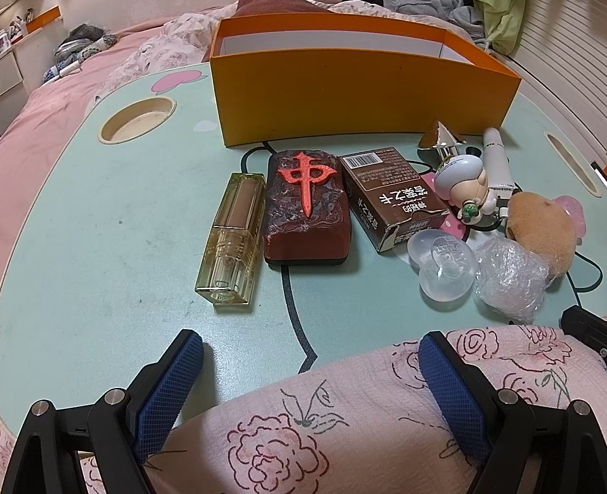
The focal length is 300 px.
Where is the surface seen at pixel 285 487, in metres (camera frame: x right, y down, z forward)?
(-0.006, 0.077, 0.072)

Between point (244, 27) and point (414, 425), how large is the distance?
1.041 ft

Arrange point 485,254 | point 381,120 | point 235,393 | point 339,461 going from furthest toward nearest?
1. point 381,120
2. point 485,254
3. point 235,393
4. point 339,461

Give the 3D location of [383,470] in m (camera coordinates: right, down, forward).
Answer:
(0.025, 0.069, 0.071)

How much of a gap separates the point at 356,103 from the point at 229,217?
4.68 inches

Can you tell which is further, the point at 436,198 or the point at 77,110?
the point at 77,110

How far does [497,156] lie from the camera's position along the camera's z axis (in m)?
0.171

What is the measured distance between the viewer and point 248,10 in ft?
1.103

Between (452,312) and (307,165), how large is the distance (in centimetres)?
10.1

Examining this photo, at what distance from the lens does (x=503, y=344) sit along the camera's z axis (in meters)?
0.106

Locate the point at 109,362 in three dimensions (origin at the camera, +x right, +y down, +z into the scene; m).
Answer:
(-0.093, 0.054, 0.111)

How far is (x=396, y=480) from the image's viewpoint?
67 millimetres

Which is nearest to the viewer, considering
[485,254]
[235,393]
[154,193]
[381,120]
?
[235,393]

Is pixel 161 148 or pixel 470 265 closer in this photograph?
pixel 470 265

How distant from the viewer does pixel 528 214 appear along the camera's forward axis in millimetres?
138

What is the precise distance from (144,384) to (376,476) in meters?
0.078

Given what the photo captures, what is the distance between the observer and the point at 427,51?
25.7cm

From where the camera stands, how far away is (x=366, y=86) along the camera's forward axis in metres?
0.173

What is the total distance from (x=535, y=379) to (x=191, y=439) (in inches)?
5.50

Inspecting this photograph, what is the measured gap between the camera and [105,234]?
0.504ft

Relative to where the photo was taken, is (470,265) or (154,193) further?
(154,193)

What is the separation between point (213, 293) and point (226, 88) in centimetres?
12.5

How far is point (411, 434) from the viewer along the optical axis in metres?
0.077
